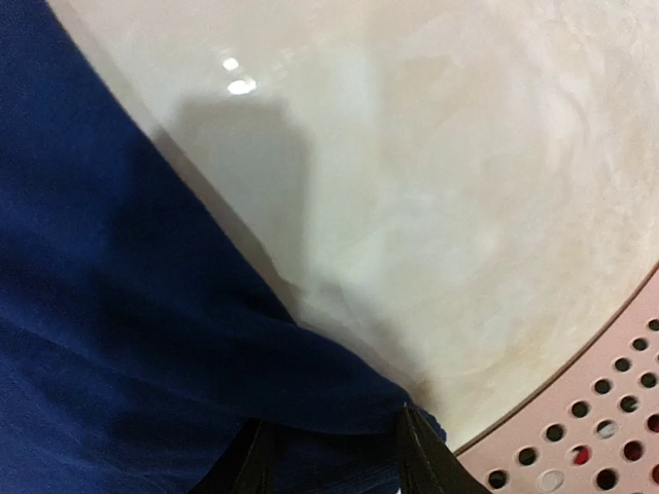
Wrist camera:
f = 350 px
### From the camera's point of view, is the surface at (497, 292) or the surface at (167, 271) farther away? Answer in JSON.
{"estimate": "surface at (497, 292)"}

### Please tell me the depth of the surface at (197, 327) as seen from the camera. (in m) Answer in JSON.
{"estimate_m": 0.076}

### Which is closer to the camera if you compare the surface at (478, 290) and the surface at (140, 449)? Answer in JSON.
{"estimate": "surface at (140, 449)"}

